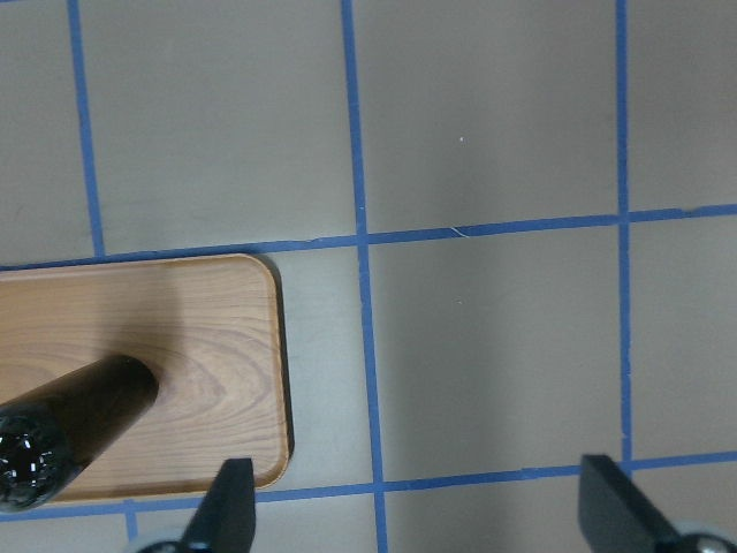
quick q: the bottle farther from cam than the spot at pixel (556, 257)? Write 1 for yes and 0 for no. 0
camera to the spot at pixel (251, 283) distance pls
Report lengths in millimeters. 500 mm
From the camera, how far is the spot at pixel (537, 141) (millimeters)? 491 mm
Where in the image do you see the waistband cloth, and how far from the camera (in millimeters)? Not visible
